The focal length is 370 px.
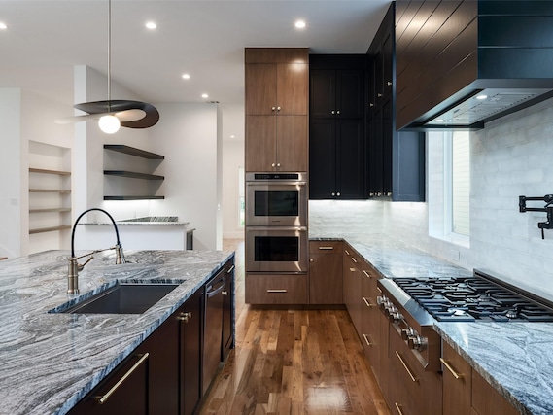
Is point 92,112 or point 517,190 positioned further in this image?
point 92,112

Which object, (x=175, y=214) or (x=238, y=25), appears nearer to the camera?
(x=238, y=25)

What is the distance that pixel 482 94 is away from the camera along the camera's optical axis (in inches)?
59.1

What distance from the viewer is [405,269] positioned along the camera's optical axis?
98.6 inches

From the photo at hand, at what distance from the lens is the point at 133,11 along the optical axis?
353 centimetres

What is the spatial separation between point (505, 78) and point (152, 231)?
4812 millimetres

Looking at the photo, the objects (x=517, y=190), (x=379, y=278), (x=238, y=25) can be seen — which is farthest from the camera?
(x=238, y=25)

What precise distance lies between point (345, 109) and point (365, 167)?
0.75 meters

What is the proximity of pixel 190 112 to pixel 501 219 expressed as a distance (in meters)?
5.89

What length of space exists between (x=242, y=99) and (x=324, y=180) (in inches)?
116

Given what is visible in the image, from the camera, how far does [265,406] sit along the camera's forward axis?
2.42m

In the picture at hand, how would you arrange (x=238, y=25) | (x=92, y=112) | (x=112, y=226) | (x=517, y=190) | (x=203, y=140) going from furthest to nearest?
(x=203, y=140) → (x=112, y=226) → (x=238, y=25) → (x=92, y=112) → (x=517, y=190)

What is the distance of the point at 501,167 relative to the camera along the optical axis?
2109mm

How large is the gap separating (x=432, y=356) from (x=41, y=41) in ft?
16.2

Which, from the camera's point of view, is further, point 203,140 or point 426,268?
point 203,140

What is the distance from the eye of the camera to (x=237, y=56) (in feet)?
15.3

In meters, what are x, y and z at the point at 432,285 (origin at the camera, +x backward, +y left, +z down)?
(-2.07, -0.87, 0.43)

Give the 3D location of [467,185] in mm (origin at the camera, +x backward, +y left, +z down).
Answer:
(-2791, -1442, -168)

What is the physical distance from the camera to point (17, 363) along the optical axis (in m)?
1.04

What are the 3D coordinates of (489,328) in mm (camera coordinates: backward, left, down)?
(-1361, -782, 446)

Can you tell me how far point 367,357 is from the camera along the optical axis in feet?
9.73

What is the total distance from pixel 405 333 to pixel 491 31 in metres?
1.27

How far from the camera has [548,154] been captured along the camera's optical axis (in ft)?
5.61
